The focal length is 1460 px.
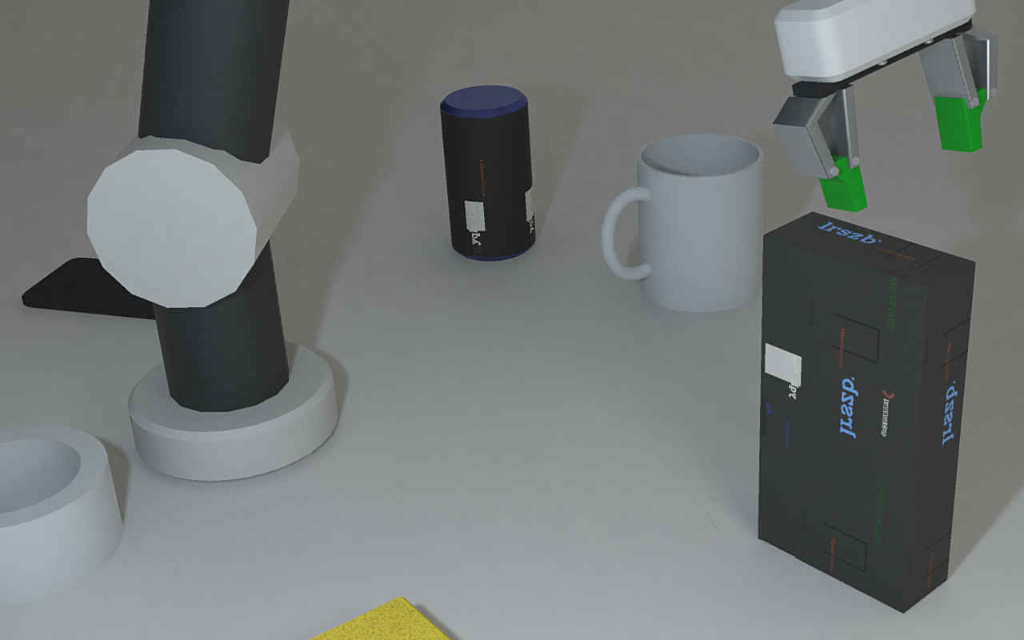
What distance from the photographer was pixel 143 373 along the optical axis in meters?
0.996

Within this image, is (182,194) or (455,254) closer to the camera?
(182,194)

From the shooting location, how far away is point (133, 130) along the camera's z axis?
1.460 metres

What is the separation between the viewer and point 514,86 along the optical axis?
4.969 ft

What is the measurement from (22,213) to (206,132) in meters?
0.552

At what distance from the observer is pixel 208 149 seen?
0.794 metres

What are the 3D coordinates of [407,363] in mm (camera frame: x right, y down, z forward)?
(-70, 29, 985)

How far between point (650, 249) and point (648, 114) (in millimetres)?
410

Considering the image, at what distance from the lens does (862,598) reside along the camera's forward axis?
28.87 inches

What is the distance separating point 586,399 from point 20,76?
3.284 ft

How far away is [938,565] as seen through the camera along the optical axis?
73.0cm

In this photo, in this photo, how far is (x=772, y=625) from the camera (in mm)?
719

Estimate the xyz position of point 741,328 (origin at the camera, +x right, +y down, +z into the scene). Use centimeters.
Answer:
(15.7, 0.6, 100.2)

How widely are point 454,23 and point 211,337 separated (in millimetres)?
973

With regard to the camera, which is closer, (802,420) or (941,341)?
(941,341)

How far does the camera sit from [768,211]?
1180 millimetres

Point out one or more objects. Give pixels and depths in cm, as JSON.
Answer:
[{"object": "box", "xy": [862, 404], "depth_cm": 69.3}]

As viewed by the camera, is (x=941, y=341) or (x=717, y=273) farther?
(x=717, y=273)
